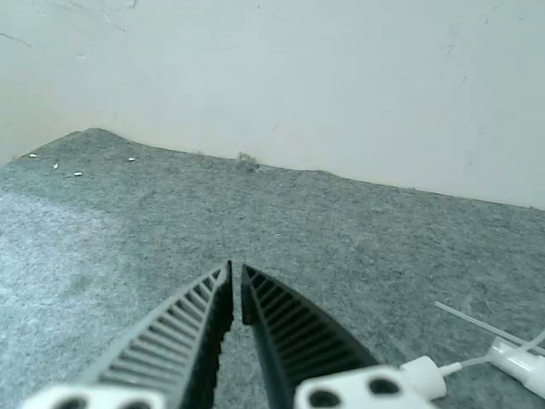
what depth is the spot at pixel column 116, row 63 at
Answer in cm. It's roughly 52.9cm from the lens.
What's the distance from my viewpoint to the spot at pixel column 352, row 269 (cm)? The camera is 38.9cm from the spot at pixel column 352, row 269.
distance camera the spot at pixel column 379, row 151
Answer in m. The camera is 0.504m from the spot at pixel column 379, row 151.
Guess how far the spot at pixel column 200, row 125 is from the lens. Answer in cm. Somewhere near 55.4cm.
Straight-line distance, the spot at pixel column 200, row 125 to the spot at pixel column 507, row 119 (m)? The distance is about 0.384m.
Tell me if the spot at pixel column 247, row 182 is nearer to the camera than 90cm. yep
